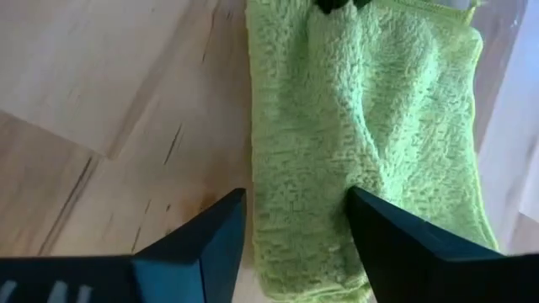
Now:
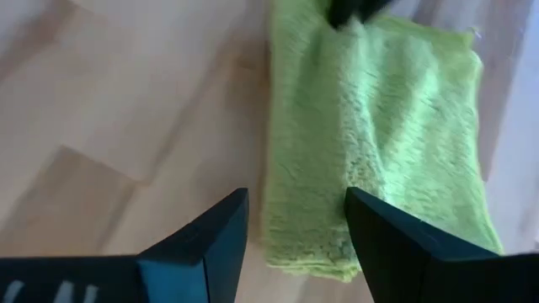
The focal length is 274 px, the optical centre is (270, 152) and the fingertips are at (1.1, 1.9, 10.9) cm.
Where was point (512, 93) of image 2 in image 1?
[509, 65]
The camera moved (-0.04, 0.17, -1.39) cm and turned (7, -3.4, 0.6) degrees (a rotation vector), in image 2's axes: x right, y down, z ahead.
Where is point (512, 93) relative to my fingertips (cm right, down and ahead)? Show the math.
In image 1: (509, 65)
Lens distortion: small
Corrected for the turn = (509, 65) rotated by (-7, 3.4, -0.6) degrees = (530, 94)
Parallax in x = 530 - 512 = 18 px
Pixels from centre = 530 - 270 = 260 px
Depth = (focal length * move right - pixels from centre * move ahead) / parallax = (274 * (-0.04) - 260 * (-1.39)) / 18 = (-10.96 - (-361.4)) / 18 = 350.44 / 18 = 19.5 cm
Right of the camera ~ 17.5 cm
Down from the camera ~ -4.2 cm
Offset = (right, down, depth) - fingertips = (17.5, -4.2, 19.5) - (1.1, 1.9, 10.9) = (16.4, -6.1, 8.6) cm
If I closed now, would that point be between the fingertips? no
